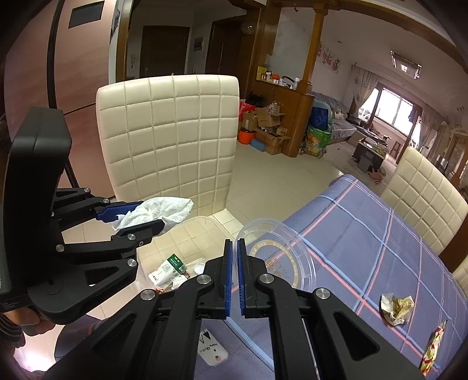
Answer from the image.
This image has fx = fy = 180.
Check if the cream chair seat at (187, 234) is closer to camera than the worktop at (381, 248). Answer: no
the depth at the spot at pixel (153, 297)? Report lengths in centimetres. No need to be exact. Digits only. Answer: 6
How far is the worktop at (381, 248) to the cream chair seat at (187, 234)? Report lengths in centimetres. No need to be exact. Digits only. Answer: 59
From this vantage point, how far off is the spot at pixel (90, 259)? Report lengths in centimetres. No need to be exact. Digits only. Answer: 9
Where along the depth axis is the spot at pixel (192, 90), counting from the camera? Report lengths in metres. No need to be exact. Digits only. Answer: 0.39
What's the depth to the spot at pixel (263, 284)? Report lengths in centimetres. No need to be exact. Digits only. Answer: 7
